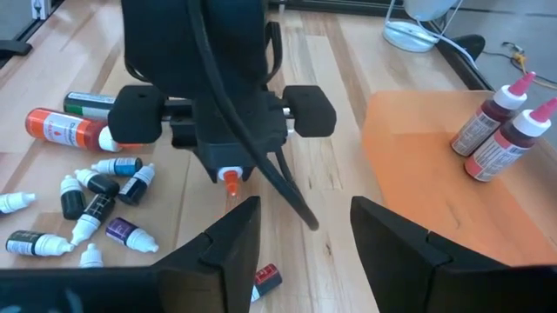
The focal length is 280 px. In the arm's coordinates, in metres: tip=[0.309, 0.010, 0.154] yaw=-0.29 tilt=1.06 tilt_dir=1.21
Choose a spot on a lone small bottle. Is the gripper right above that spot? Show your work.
Lone small bottle: pixel (265, 278)
Where the gripper would land: (265, 307)
Error right in the picture ≈ -0.004 m
Error up in the picture ≈ 0.019 m
Picture right, in the arm's axes = (cos(yaw), sin(yaw)) = (cos(-0.29), sin(-0.29)) = (0.958, -0.286)
Picture up, in the arm's axes = (-sin(yaw), cos(yaw)) = (0.286, 0.958)
Move = error right * picture right + error up * picture up = -0.004 * (0.958, -0.286) + 0.019 * (0.286, 0.958) = (0.002, 0.019) m
Goal = tip + move = (0.309, 0.010) + (0.002, 0.019) = (0.311, 0.029) m
Distance to move = sqrt(0.002^2 + 0.019^2) = 0.019 m
Lined up (within 0.02 m)? 0.019 < 0.02, so yes
